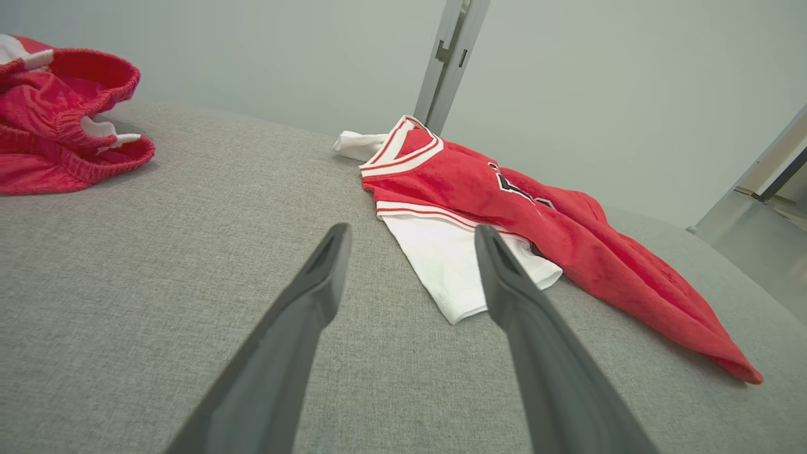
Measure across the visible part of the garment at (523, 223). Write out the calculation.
True size ≈ 38.8 cm
Endpoints: (374, 155), (710, 308)
Size in pixels = √((710 − 374)² + (308 − 155)²) = 369 px
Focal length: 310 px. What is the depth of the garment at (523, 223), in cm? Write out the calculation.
Distance = focal length × true size / size in pixels = 310 × 38.8 / 369 = 32.6 cm
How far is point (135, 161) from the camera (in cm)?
24.4
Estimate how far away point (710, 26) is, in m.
0.638
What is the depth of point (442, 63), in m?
0.653
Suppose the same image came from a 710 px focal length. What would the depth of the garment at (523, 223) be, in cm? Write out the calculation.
Distance = focal length × true size / size in pixels = 710 × 38.8 / 369 = 74.7 cm
